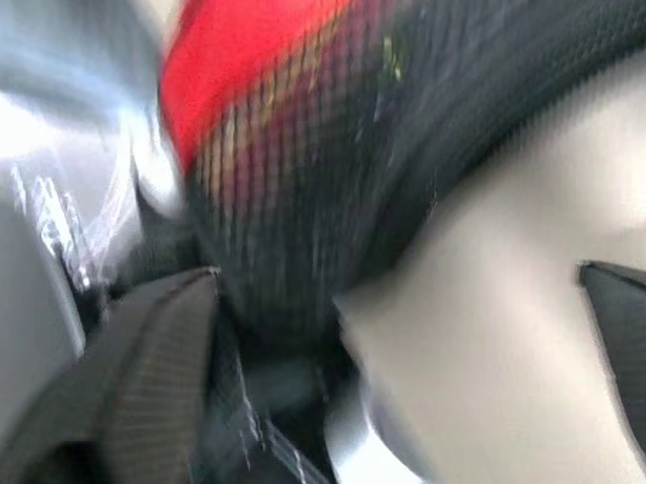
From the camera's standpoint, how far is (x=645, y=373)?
0.084 m

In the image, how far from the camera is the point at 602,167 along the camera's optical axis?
117 millimetres

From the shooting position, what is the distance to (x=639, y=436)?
0.286 feet

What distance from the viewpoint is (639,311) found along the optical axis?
0.086 meters

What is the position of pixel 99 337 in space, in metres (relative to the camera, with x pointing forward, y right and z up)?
(0.074, -0.029, -0.013)

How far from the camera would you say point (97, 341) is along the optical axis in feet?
0.241

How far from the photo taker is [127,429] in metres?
0.067

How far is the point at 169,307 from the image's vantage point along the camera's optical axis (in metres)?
0.082

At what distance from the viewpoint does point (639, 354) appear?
8.6 cm

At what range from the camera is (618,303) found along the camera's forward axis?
0.307ft
